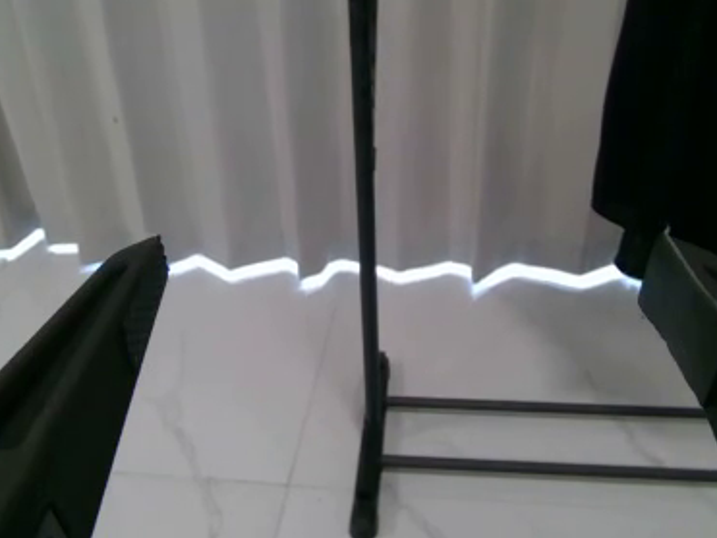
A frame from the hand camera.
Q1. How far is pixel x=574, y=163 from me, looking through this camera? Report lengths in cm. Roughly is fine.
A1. 144 cm

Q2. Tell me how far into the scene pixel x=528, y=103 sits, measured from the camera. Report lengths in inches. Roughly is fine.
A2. 54 in

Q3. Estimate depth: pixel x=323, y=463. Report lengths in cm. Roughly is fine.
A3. 100 cm

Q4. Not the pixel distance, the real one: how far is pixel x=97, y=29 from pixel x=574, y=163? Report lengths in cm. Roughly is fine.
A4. 111 cm

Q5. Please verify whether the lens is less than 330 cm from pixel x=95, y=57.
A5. yes

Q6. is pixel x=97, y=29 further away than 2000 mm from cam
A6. no

